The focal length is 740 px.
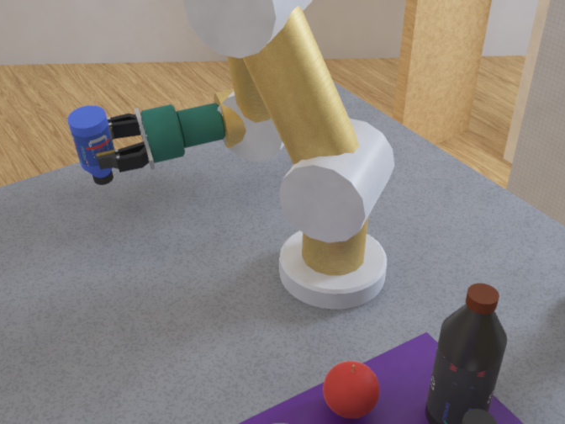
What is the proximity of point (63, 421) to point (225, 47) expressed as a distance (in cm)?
45.2

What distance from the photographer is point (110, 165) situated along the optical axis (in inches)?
41.25

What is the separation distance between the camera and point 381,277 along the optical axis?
96.9 cm

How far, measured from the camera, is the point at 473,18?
8.759ft

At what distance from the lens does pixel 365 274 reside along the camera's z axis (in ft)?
3.168

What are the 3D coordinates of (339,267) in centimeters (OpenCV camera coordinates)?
(7.3, 7.1, 95.5)

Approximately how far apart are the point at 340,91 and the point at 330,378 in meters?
0.768

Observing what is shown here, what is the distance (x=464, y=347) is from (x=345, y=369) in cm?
14.1

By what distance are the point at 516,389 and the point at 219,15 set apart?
541 millimetres

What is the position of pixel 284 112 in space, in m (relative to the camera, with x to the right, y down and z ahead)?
(0.002, -0.114, 0.847)

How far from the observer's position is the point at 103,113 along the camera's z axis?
1033 mm

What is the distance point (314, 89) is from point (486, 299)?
0.987ft

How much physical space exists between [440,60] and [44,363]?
2.125 m

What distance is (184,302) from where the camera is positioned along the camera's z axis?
0.970 metres

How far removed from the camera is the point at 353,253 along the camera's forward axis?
3.117 ft

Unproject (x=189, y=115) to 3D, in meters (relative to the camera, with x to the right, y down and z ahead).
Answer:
(-0.135, -0.140, 1.072)

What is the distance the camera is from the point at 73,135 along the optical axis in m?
1.029

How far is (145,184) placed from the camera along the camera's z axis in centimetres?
118.7
